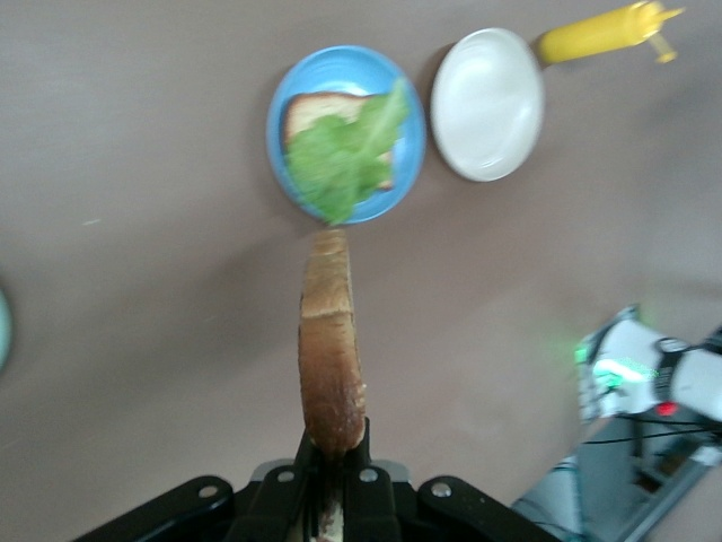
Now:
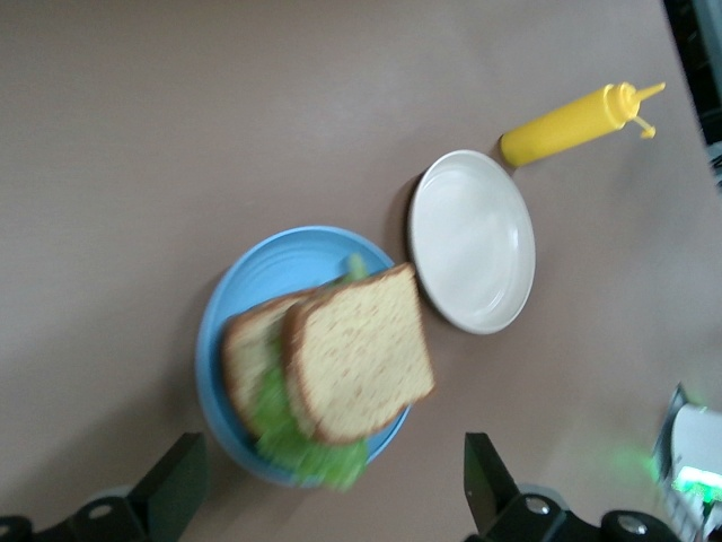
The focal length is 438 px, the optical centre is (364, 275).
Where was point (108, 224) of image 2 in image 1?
[236, 6]
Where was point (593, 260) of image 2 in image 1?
[594, 169]
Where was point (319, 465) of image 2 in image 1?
[327, 202]
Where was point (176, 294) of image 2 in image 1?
[266, 67]
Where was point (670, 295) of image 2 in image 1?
[662, 230]
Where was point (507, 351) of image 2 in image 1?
[486, 205]
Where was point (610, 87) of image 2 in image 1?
[640, 4]
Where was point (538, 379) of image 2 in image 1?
[505, 238]
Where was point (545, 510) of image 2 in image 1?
on the gripper
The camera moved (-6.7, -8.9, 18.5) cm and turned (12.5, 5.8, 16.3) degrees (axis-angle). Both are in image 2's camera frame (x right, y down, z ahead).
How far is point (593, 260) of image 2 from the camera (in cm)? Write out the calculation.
In image 1: (594, 169)
Lens distortion: small
Corrected for the turn = (594, 169) rotated by (-12.5, -5.8, -16.3) degrees = (510, 219)
Shift in x = 510 - 593 = -83 px
Pixels from centre = 510 - 364 = 146 px
Depth = (focal length * move right - pixels from centre * move ahead) / shift = (438 * (-6.7) - 146 * 18.5) / (-83) = (-2934.6 - 2701) / (-83) = -5635.6 / (-83) = 67.9 cm
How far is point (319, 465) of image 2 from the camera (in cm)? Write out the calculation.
In image 1: (327, 202)
Lens distortion: small
Corrected for the turn = (327, 202) rotated by (-12.5, -5.8, -16.3) degrees = (277, 316)
Shift in y = 316 - 465 = -149 px
Pixels from centre = 316 - 275 = 41 px
Depth = (focal length * move down - pixels from centre * move ahead) / shift = (438 * (-8.9) - 41 * 18.5) / (-149) = (-3898.2 - 758.5) / (-149) = -4656.7 / (-149) = 31.3 cm
